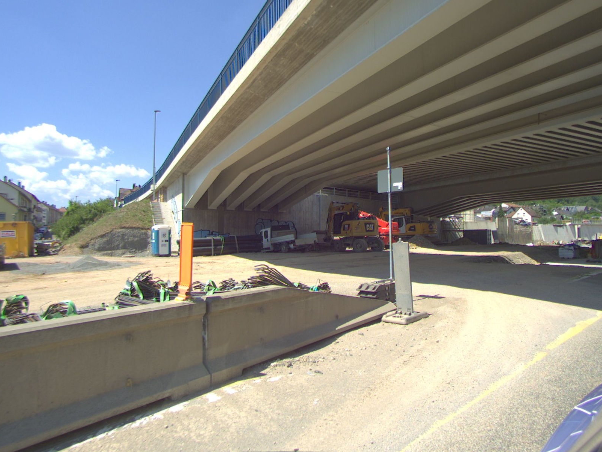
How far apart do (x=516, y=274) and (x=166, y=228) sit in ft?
75.2

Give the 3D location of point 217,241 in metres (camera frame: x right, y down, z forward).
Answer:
(-6.12, 1.10, 26.99)

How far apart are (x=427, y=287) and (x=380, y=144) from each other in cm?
1018

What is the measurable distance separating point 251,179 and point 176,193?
8.49 meters

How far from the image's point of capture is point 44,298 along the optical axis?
10710 millimetres

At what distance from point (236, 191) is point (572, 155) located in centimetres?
2673

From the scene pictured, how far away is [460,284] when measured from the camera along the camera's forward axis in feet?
32.0

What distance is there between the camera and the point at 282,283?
37.7 ft

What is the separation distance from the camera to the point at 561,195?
42545 mm

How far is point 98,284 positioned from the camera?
13.4m

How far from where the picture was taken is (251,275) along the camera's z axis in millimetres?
14326

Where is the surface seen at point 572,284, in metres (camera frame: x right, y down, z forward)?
(6.71, 1.40, 9.54)

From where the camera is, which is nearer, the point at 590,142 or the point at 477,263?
the point at 477,263

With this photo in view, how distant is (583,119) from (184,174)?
27.0 m

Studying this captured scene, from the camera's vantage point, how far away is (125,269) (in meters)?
17.1

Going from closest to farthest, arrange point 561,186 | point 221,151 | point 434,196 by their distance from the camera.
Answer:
point 221,151 → point 561,186 → point 434,196

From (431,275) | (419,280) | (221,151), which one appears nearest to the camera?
(419,280)

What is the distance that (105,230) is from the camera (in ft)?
101

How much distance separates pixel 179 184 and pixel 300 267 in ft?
60.5

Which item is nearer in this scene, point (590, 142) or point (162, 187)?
point (590, 142)

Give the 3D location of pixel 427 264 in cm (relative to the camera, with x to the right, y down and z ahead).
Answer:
(567, 167, 1705)

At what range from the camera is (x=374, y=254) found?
26.1 m

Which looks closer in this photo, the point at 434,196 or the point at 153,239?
the point at 153,239
